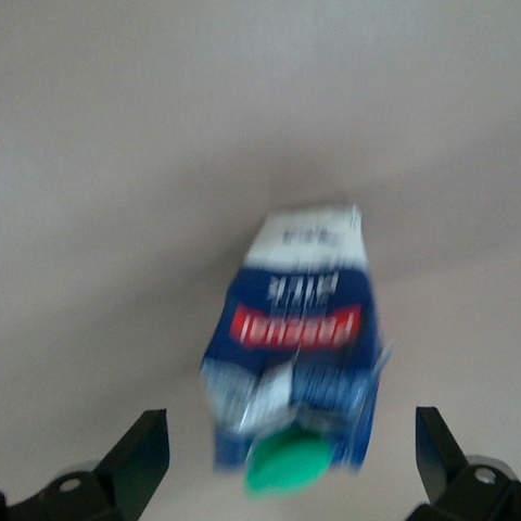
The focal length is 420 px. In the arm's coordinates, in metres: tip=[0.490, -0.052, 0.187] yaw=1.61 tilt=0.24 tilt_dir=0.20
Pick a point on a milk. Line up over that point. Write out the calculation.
Milk: pixel (294, 370)
Spot straight below the gripper: (291, 415)
Error right in the picture ~ 0.002 m
Error up in the picture ~ 0.024 m
Picture right, in the arm's axes = (cos(yaw), sin(yaw)) = (cos(1.61), sin(1.61)) = (-0.039, 0.999)
Picture up, in the arm's axes = (-sin(yaw), cos(yaw)) = (-0.999, -0.039)
Move = error right * picture right + error up * picture up = 0.002 * (-0.039, 0.999) + 0.024 * (-0.999, -0.039) = (-0.024, 0.001) m
Goal = tip + move = (0.490, -0.052) + (-0.024, 0.001) = (0.466, -0.051) m
Length of the move = sqrt((-0.024)**2 + 0.001**2) = 0.024 m
Lined up before moving (within 0.02 m)? 0.024 >= 0.02, so no
